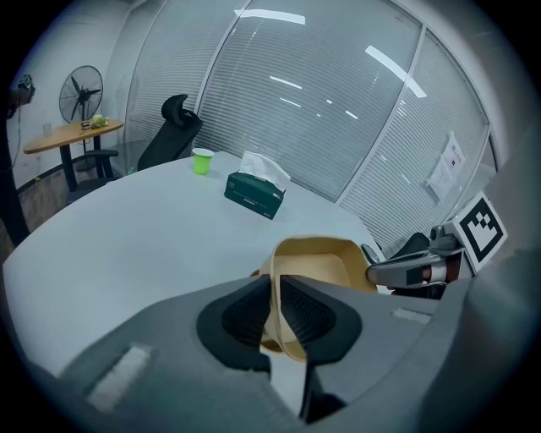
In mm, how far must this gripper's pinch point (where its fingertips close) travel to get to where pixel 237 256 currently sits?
139

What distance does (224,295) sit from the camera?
0.069 m

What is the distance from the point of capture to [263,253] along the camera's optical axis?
25.7 cm

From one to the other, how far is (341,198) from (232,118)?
82.8cm

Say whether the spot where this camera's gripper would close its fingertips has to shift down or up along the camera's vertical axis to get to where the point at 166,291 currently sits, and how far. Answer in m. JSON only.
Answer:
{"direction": "down", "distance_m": 0.052}

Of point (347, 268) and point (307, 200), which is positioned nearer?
point (347, 268)

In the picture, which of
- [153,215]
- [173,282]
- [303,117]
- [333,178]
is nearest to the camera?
[173,282]

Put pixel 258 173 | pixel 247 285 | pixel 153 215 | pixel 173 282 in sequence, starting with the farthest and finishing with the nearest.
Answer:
pixel 258 173, pixel 153 215, pixel 173 282, pixel 247 285

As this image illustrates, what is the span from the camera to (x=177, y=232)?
0.682 ft

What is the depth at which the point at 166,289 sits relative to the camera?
131 millimetres

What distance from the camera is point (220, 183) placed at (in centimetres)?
40.3

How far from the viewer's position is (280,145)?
68.3cm

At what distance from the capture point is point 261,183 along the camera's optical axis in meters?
0.328

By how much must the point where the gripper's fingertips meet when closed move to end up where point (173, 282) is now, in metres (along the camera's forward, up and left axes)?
(0.033, -0.044, 0.148)

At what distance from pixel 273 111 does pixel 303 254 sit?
75.3 cm

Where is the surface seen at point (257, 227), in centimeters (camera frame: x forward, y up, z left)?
(31.3, -3.1, 3.6)

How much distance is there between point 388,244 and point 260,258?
1174 mm

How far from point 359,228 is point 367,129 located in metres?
0.551

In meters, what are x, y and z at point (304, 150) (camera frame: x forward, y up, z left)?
(0.671, 0.361, -0.185)

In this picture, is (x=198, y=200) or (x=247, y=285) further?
(x=198, y=200)

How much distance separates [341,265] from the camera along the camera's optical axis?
0.189 metres

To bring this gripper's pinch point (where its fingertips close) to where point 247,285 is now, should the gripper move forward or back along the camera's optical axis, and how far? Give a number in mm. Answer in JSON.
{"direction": "back", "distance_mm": 21}

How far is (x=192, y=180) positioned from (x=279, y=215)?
294 mm

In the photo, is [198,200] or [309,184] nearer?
[198,200]

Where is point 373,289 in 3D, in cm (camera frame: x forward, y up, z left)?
(14.2, -11.0, -14.8)

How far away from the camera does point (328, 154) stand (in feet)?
2.136

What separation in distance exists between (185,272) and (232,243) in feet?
0.335
